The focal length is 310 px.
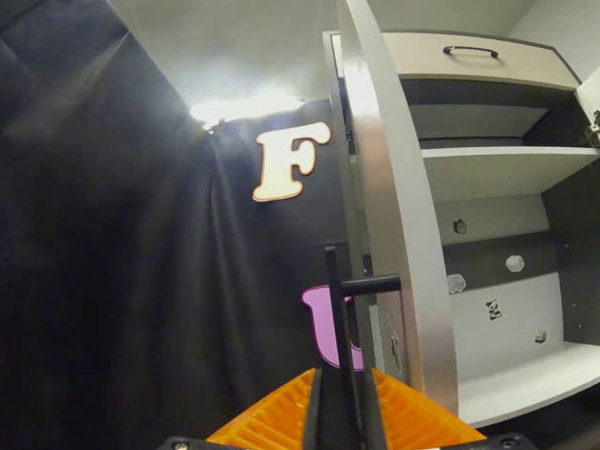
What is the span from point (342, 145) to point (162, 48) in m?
2.21

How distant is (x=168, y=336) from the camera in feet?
2.21

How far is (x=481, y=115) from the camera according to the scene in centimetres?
54.5

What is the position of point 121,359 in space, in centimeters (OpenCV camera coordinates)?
(-38.3, 30.7, 50.0)

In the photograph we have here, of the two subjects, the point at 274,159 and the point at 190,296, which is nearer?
the point at 190,296

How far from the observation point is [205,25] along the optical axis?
159.1cm

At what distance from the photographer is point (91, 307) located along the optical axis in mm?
468

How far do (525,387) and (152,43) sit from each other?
270.1 cm

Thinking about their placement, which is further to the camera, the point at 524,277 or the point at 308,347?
the point at 308,347

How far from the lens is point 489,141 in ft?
2.17

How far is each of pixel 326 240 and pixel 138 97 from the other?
727mm

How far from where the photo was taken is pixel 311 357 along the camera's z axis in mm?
840

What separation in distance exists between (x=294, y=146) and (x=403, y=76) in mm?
630

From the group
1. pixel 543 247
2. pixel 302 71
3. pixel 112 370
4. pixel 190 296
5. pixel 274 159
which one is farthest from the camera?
pixel 302 71

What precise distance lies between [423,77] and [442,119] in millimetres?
193

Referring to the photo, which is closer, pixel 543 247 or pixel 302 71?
pixel 543 247

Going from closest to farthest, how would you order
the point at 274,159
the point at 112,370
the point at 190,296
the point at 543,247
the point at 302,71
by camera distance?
the point at 112,370 → the point at 543,247 → the point at 190,296 → the point at 274,159 → the point at 302,71

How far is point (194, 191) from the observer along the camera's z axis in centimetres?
95.9

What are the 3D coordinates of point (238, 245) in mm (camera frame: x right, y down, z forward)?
(-203, 73, 985)

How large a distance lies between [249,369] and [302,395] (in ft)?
2.78

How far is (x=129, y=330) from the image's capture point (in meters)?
0.56

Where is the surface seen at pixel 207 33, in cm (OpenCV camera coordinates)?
(-70.3, -150.8, 168.2)

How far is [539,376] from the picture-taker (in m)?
0.37
